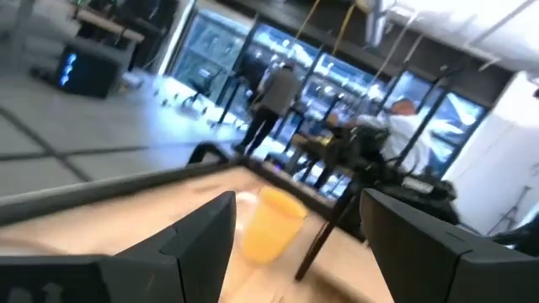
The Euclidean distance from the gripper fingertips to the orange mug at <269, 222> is 31 centimeters.
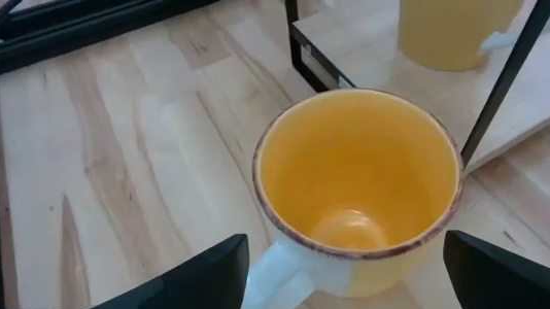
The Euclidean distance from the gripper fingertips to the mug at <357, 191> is 9 centimeters.
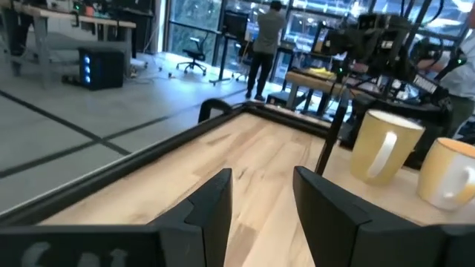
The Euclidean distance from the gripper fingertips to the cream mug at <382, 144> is 36 centimeters.
